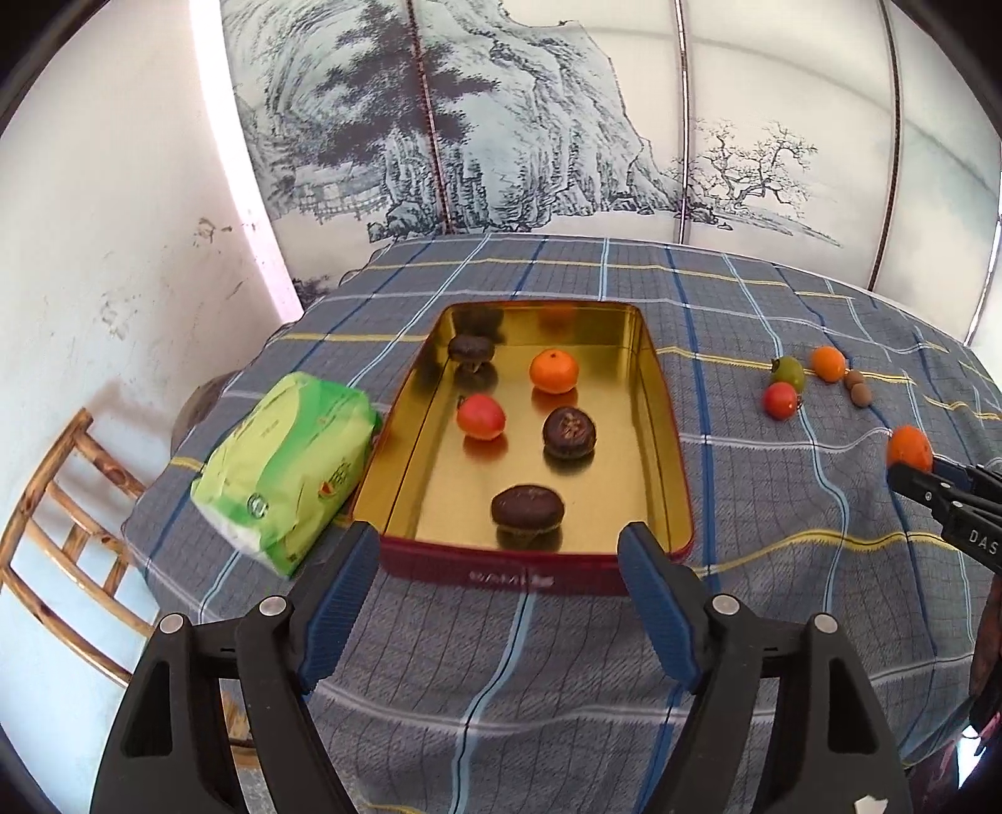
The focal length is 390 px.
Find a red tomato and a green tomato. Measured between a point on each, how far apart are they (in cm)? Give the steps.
Red tomato: at (481, 417), depth ≈ 26.6 cm
Green tomato: at (788, 373), depth ≈ 26.5 cm
Difference across the image ≈ 26.8 cm
Depth difference = 26.6 − 26.5 = 0.1 cm
Total distance = √(difference across the image² + depth difference²) = √(26.8² + 0.1²) = 26.8 cm
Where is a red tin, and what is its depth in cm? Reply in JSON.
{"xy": [520, 577], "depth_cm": 18.3}
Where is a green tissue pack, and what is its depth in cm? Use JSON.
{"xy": [285, 458], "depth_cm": 21.5}
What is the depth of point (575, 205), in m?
0.67
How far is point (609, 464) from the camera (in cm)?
25.8
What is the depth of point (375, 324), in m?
0.44
